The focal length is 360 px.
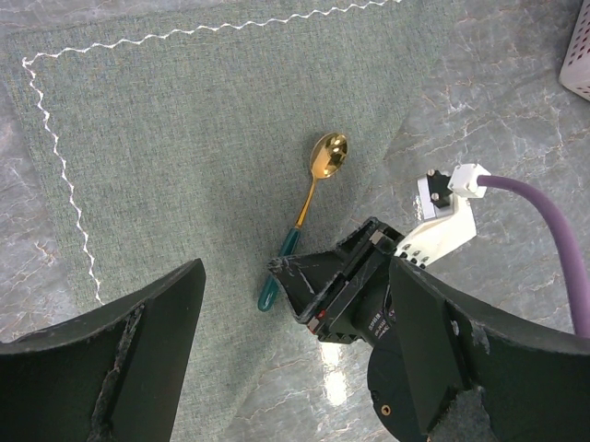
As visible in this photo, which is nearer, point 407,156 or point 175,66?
point 175,66

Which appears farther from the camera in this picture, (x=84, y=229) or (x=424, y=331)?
(x=84, y=229)

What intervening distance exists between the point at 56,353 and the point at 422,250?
0.228 metres

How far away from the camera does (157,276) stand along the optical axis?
330 millimetres

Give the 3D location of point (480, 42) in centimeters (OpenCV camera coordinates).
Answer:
(20.6, -20.6, 40.9)

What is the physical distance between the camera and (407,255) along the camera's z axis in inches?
9.78

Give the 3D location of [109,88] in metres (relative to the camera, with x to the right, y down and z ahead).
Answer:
(-0.168, -0.118, 0.315)

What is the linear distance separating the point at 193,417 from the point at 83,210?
21.8 centimetres

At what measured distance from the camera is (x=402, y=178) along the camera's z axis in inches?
15.33

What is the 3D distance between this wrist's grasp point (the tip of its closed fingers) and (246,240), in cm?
20.6

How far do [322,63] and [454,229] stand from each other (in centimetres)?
21.7

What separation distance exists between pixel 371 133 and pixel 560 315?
33.5 cm

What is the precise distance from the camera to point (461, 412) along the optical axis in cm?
8.4

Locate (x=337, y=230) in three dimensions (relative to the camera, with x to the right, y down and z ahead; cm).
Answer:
(3.9, 0.9, 37.2)

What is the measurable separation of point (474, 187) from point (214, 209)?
0.728 feet

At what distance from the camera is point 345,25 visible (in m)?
0.368

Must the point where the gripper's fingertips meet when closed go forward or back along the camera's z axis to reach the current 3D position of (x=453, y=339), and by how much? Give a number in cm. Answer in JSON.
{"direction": "back", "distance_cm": 6.1}

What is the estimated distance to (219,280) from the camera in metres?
0.344

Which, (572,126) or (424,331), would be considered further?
(572,126)

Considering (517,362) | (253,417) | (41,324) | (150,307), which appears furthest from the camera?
(253,417)

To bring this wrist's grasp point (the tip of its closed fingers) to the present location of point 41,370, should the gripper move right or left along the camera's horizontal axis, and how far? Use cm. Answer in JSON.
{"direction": "left", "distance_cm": 3.9}

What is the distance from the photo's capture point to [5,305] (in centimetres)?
30.3

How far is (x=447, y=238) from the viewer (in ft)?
0.829

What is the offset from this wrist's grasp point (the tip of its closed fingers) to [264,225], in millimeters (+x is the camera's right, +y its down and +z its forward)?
(-34, -16, 204)

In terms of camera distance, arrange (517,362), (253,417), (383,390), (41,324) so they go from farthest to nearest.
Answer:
(253,417)
(41,324)
(383,390)
(517,362)

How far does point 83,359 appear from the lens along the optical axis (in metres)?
0.067

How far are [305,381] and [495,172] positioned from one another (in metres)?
0.318
